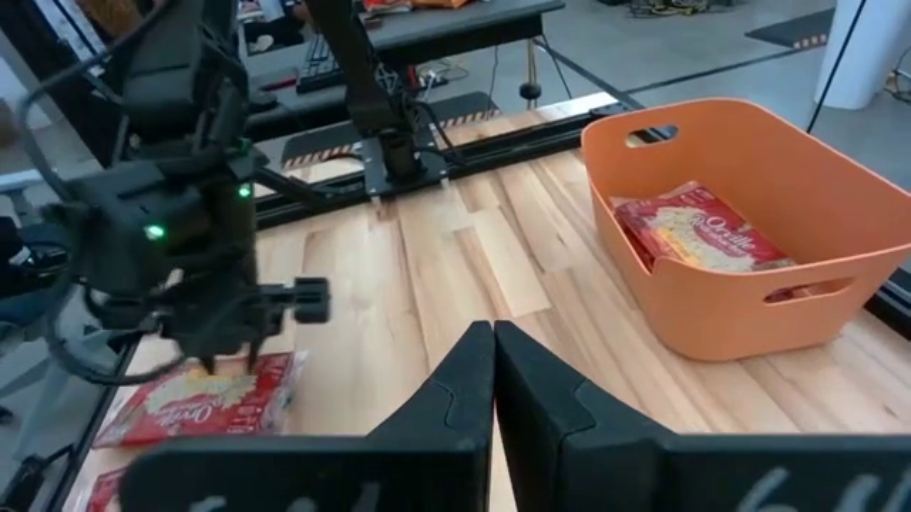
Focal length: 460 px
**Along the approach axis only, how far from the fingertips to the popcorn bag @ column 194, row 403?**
10.3 inches.

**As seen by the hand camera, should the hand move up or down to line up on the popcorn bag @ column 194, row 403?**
Down.

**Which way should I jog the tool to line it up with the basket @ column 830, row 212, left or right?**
Right.

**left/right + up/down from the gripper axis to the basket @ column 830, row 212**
Right 12.5 inches / down 1.7 inches.

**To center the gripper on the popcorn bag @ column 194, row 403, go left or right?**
Left.

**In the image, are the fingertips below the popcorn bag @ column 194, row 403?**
No.

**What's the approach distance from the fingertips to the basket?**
11.4 inches.

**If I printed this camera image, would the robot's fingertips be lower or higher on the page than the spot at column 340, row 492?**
Higher.

